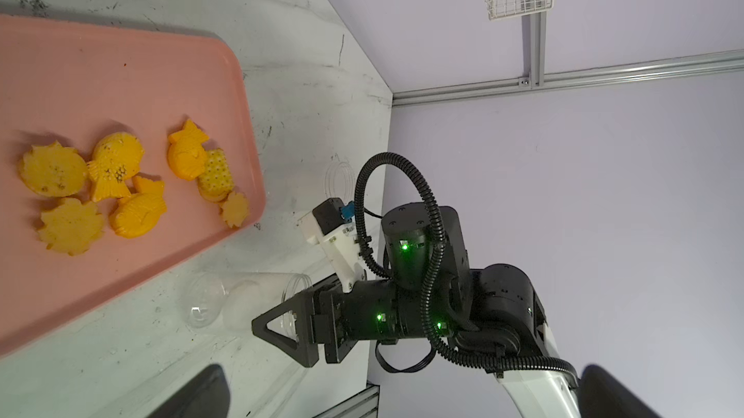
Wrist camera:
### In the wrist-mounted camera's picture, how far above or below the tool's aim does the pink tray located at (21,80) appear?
Up: 3.7 cm

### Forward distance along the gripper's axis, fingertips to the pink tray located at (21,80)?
20.7 cm

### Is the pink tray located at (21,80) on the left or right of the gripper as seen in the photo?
Left

